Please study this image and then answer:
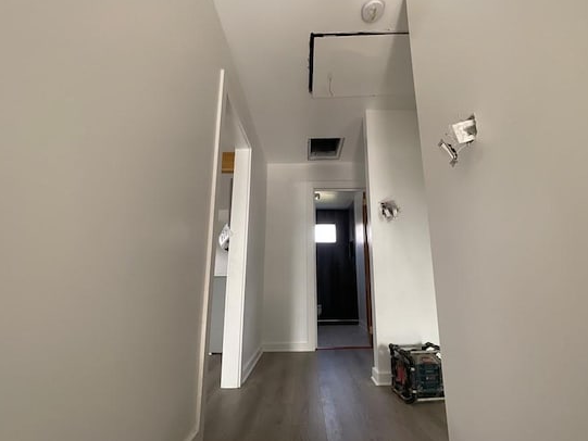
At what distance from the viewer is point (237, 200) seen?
246 cm

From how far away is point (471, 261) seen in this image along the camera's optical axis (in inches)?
33.8

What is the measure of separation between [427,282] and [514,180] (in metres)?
1.78

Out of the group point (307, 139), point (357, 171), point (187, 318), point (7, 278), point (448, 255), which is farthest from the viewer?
point (357, 171)

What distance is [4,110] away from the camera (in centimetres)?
49

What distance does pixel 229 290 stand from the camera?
88.5 inches

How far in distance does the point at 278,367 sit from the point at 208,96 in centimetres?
235

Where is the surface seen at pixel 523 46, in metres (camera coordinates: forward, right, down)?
(0.63, 0.56, -0.42)

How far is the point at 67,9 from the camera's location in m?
0.61

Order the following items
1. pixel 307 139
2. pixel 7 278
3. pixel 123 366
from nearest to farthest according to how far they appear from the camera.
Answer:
pixel 7 278, pixel 123 366, pixel 307 139

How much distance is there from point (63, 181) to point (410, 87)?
2.38 m

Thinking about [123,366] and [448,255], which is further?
[448,255]

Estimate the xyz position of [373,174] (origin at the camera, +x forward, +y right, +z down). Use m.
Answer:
(2.39, 0.71, -0.41)

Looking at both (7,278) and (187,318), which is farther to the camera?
(187,318)

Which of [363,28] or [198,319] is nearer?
[198,319]

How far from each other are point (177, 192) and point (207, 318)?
2.23 ft

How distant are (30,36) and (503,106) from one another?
1055 mm

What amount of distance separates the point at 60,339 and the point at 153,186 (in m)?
0.50

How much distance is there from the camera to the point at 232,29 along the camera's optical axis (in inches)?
67.4

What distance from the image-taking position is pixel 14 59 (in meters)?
0.50

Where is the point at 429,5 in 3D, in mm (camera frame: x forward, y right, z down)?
(1132, 581, -912)

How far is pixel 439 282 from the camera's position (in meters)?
1.08

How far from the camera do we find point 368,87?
7.21ft
